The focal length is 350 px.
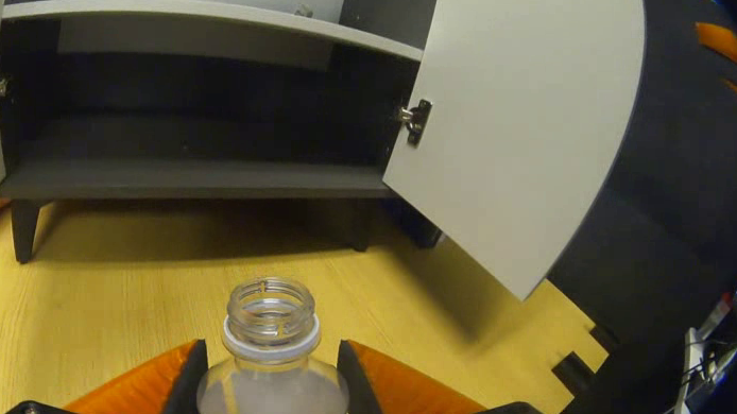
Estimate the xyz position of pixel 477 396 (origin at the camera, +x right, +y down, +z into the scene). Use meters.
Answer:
(0.141, 0.236, 0.317)

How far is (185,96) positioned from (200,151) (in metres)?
0.22

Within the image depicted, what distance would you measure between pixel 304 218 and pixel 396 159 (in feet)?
0.63

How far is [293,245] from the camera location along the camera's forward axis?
450mm

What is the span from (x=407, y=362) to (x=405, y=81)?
0.38 m

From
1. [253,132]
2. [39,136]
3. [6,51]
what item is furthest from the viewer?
[253,132]

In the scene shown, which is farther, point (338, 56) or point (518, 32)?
point (338, 56)

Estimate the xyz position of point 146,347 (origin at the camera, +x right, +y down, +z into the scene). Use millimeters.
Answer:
(-188, 147, 229)

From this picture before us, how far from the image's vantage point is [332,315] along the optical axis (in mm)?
361

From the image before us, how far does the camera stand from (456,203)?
1.151 ft

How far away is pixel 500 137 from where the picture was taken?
0.31 metres

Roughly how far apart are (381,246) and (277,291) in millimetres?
417

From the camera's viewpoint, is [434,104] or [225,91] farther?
[225,91]

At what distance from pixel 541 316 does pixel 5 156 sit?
757mm

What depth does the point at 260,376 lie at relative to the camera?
98 millimetres

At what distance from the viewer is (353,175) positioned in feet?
1.40

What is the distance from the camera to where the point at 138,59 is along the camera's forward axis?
0.41 metres

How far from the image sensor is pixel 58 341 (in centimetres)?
18.2

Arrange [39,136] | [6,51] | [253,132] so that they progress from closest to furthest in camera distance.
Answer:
[6,51] → [39,136] → [253,132]

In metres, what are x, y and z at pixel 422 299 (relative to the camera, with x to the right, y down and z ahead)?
(0.078, 0.139, 0.442)

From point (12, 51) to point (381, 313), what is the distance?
0.52m

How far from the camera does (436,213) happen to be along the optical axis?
37.1 cm

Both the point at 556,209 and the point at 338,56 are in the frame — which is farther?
the point at 338,56
